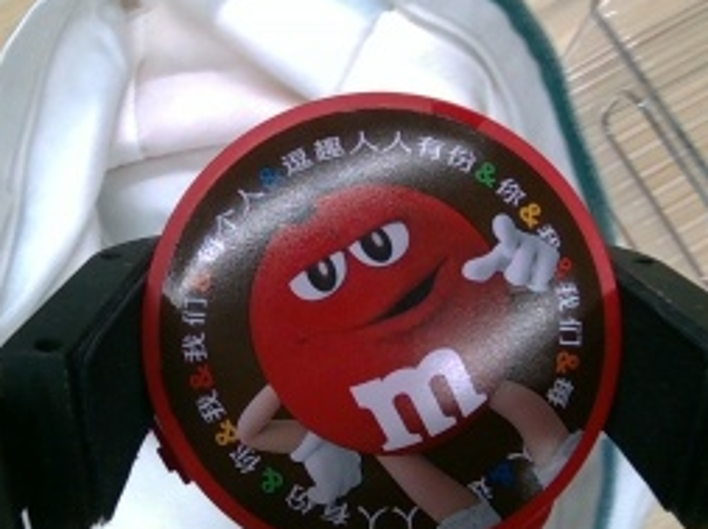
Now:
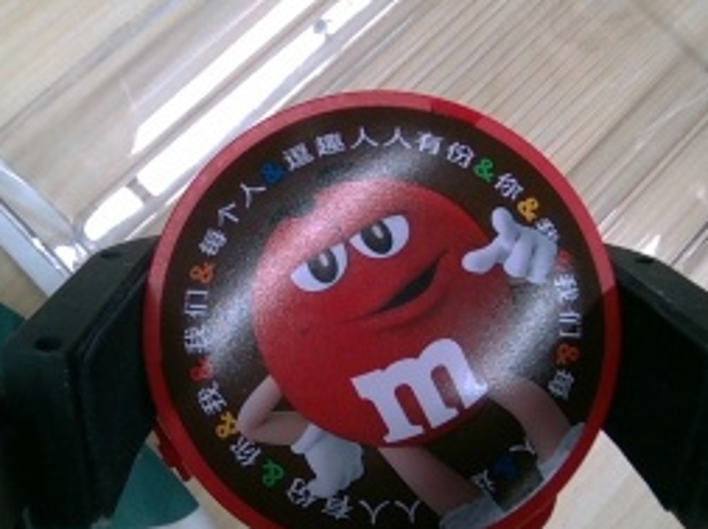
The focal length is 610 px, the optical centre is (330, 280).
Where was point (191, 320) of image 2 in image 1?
moved
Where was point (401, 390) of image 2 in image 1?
moved
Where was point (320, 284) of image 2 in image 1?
moved
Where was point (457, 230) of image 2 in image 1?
moved
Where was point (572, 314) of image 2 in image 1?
moved
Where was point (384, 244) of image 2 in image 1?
moved
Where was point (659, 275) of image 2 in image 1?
on the gripper
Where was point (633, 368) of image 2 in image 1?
on the gripper
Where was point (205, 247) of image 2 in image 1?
moved
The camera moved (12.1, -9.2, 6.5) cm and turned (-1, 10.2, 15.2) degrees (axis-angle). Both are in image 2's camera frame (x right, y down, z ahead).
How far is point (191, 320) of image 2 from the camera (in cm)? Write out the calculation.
In image 1: it moved, so can't triangulate
Depth by eye ≈ 7.5 cm
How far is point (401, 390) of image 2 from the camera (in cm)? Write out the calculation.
In image 1: it moved, so can't triangulate
Depth by eye ≈ 7.3 cm
